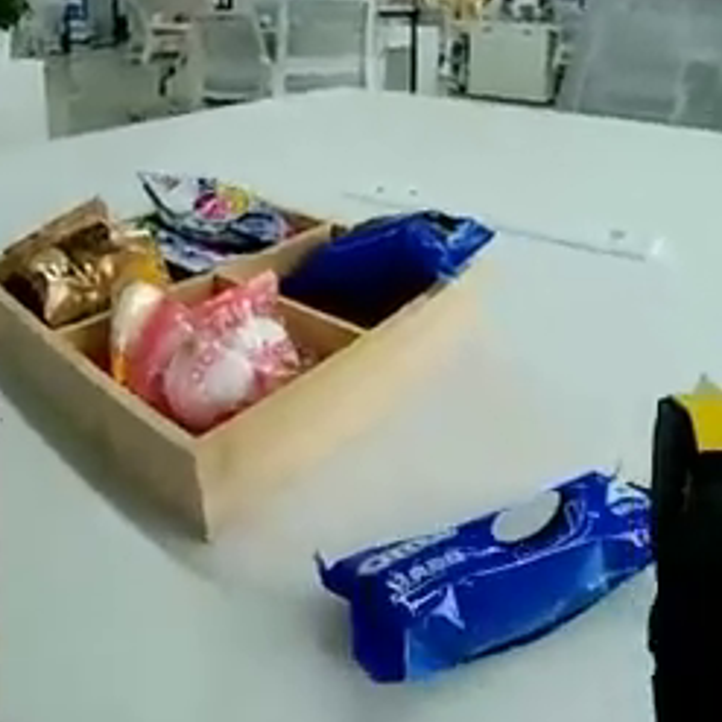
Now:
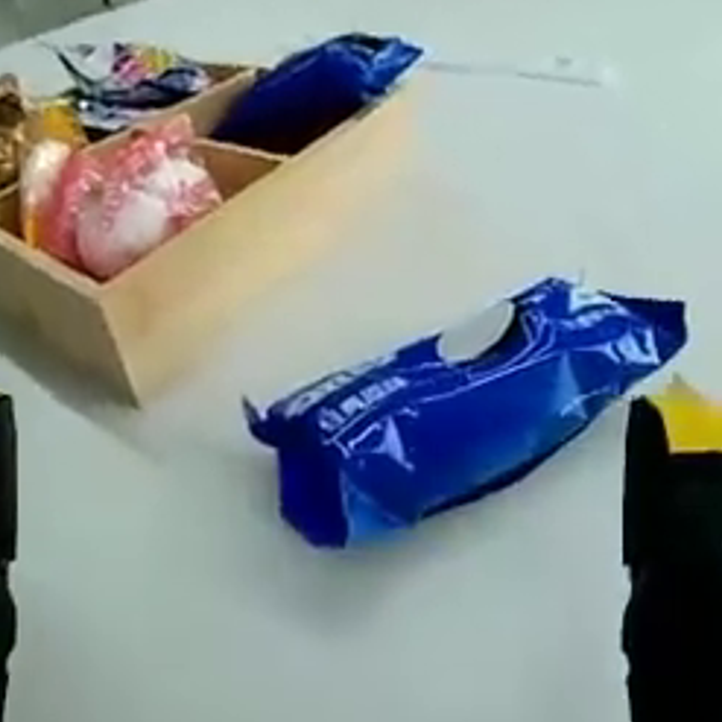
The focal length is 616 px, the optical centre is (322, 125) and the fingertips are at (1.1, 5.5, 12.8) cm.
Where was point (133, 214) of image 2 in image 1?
[221, 370]
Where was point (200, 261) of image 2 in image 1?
[279, 419]
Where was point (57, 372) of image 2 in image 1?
[131, 499]
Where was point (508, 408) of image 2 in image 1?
[547, 581]
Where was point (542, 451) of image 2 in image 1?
[571, 612]
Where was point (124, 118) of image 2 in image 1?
[205, 260]
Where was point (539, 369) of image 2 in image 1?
[576, 552]
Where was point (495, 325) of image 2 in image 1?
[543, 512]
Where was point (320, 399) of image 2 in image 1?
[389, 563]
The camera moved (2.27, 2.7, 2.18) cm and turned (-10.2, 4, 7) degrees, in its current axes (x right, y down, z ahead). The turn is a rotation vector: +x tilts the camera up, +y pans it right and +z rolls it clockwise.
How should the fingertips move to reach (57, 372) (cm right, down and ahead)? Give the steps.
In image 1: (131, 499)
Lens distortion: too large to triangulate
Depth by eye: about 19.7 cm
Right of the camera: about -9.7 cm
Down from the camera: about 9.0 cm
Offset = (right, down, depth) - fingertips = (-9.7, 9.0, 19.7) - (1.1, 5.5, 12.8) = (-10.8, 3.5, 6.9) cm
Would closing now pinch that exact spot? no
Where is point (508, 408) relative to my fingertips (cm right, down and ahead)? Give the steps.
In image 1: (547, 581)
Lens distortion: too large to triangulate
Depth by eye: about 12.9 cm
Right of the camera: about 4.4 cm
Down from the camera: about 6.6 cm
Offset = (right, down, depth) - fingertips = (4.4, 6.6, 12.9) - (1.1, 5.5, 12.8) = (3.3, 1.1, 0.1) cm
Would closing now pinch that exact spot? maybe
